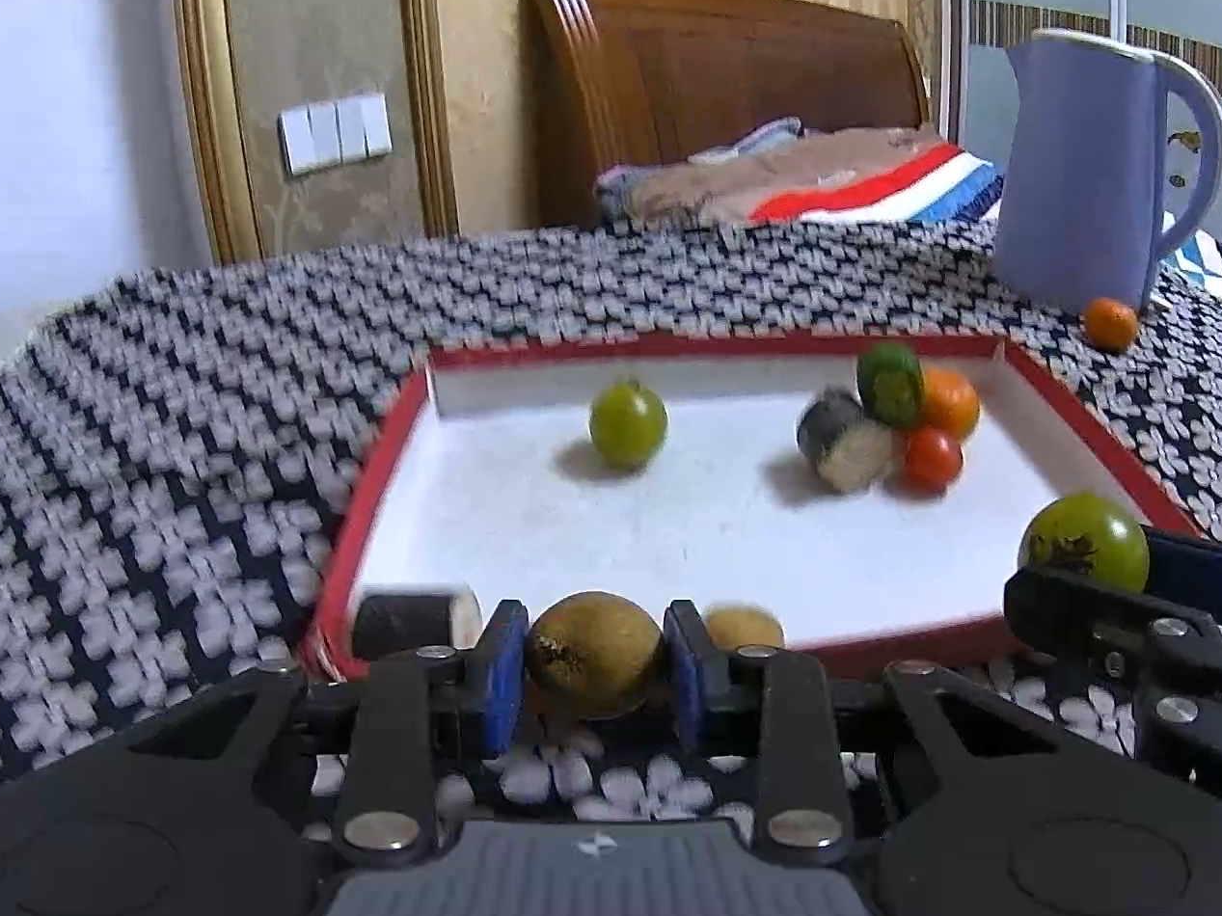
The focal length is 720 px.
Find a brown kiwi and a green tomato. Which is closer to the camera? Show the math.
Brown kiwi: pixel (595, 653), depth ≈ 13.6 cm
Green tomato: pixel (627, 423), depth ≈ 30.8 cm
Compare the depths: 13.6 < 30.8
Closer: brown kiwi
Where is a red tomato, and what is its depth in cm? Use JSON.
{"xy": [933, 457], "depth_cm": 28.6}
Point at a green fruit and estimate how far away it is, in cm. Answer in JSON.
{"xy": [889, 385], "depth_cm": 28.7}
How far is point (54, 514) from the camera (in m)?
0.307
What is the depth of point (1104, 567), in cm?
12.8
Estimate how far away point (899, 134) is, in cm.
174.3
